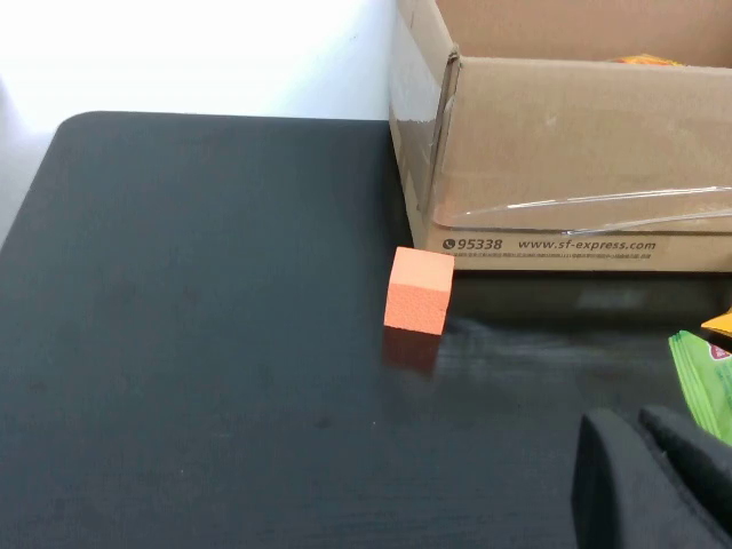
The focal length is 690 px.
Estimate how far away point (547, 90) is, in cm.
38.8
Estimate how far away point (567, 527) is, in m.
0.339
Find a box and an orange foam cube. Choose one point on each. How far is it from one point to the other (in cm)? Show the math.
Box: pixel (550, 157), depth ≈ 41.7 cm
Orange foam cube: pixel (420, 283), depth ≈ 41.7 cm
Offset across the image ≈ 10.9 cm
Depth offset = 41.7 − 41.7 = 0.0 cm
Straight-line distance = √(offset across the image² + depth offset²) = √(10.9² + 0.0²) = 10.9 cm
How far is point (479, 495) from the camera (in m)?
0.348
